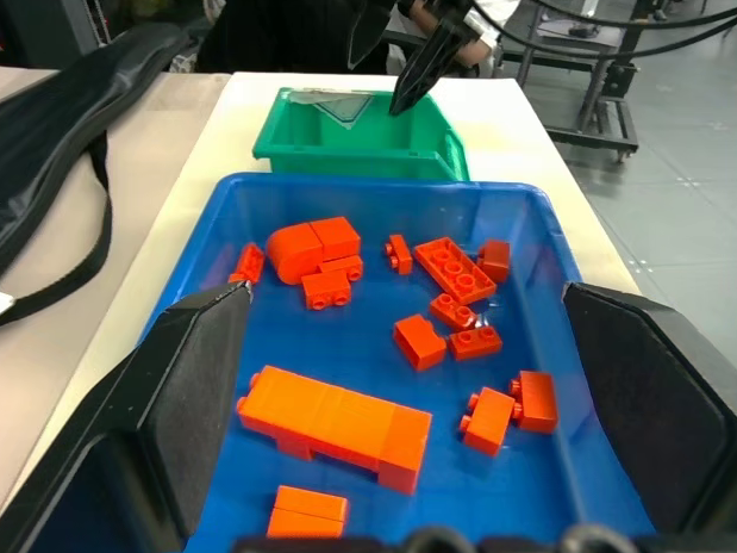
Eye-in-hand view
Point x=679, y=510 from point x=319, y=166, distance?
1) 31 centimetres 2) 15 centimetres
1
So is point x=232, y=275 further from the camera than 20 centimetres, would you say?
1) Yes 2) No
1
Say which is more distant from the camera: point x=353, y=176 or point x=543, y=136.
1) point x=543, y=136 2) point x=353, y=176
1
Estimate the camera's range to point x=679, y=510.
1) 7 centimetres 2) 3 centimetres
1
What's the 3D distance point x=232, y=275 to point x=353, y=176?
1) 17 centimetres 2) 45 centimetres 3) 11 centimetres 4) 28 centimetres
3
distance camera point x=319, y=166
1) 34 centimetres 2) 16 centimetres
1
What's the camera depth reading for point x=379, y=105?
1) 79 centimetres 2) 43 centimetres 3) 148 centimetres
2
